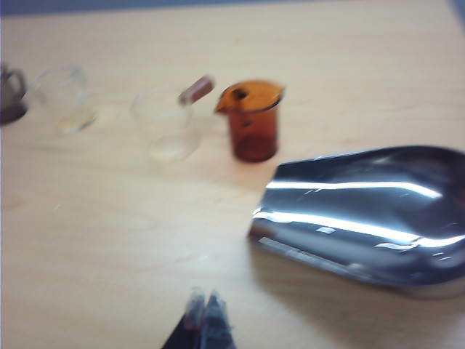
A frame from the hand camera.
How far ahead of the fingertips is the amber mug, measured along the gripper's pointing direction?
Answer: 251 mm
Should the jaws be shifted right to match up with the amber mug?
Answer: yes
